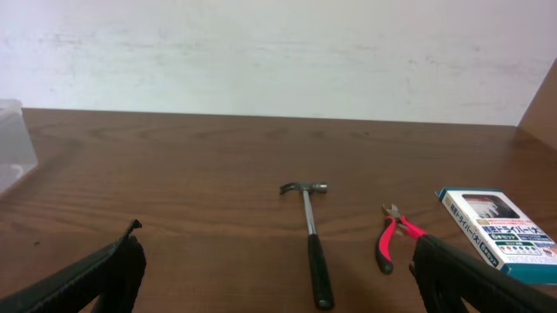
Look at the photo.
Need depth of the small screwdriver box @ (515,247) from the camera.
29.4 cm
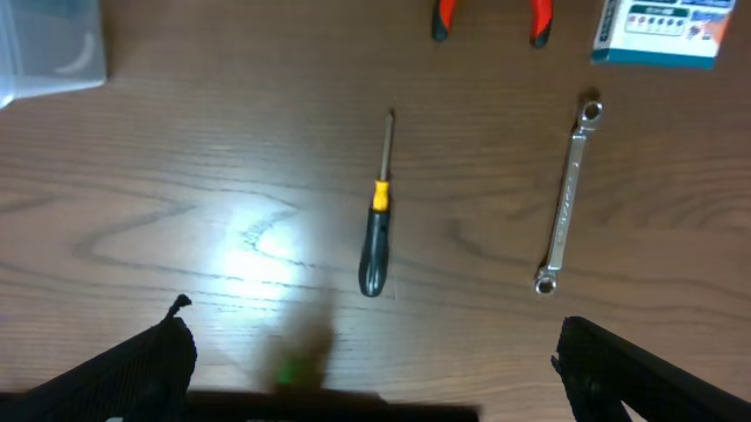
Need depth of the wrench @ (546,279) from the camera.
32.7 cm
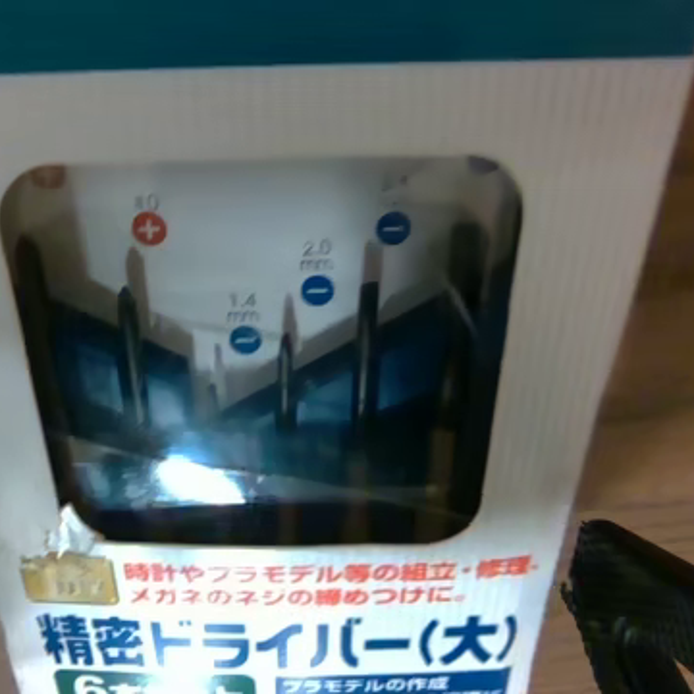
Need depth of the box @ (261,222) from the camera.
7.5 cm
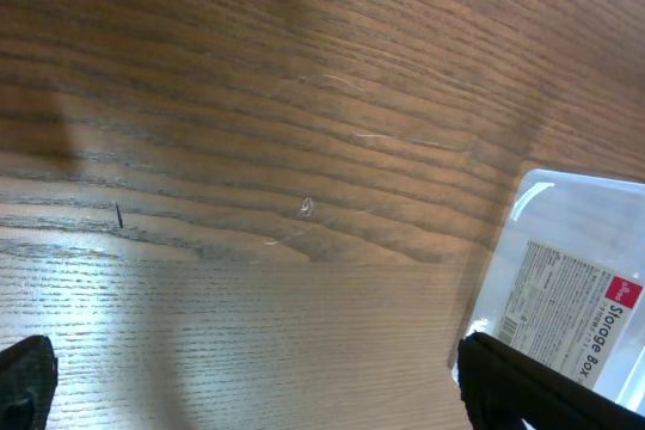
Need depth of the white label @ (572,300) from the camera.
20.3 cm
